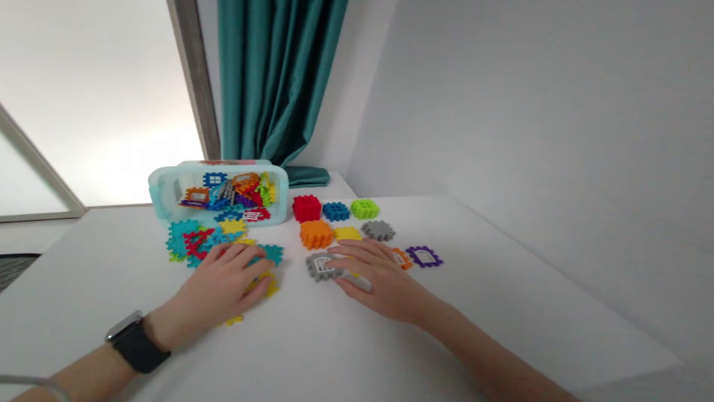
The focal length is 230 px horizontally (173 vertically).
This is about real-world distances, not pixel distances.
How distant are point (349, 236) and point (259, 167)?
0.840 feet

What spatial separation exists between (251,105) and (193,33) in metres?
0.340

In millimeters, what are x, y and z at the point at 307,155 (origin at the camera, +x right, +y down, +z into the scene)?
(-266, -332, 1250)

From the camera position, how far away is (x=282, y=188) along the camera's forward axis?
16.89 inches

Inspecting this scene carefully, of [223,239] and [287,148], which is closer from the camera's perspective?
[223,239]

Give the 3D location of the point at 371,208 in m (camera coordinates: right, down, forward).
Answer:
(0.030, 0.022, 0.559)

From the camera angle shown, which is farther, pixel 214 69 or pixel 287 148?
pixel 287 148

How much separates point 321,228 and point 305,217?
66 mm

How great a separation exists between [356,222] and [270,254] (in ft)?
0.689

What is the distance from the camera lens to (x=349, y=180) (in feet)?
4.066

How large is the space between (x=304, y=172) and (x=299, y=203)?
705mm

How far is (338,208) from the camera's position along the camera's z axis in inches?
21.68

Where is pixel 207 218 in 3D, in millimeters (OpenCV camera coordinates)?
(-304, 54, 437)

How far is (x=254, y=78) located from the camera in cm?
63.6

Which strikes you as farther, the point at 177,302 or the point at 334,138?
the point at 334,138

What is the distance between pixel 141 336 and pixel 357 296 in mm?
248

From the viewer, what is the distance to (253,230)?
0.452 meters

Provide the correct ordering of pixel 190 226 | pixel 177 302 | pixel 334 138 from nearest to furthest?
1. pixel 177 302
2. pixel 190 226
3. pixel 334 138

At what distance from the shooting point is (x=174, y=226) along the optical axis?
392 mm

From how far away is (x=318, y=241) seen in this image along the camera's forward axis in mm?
446

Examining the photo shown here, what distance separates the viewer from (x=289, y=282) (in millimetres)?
390

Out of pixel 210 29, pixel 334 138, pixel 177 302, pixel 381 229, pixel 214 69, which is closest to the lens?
pixel 177 302

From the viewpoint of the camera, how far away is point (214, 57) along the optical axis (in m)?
0.639
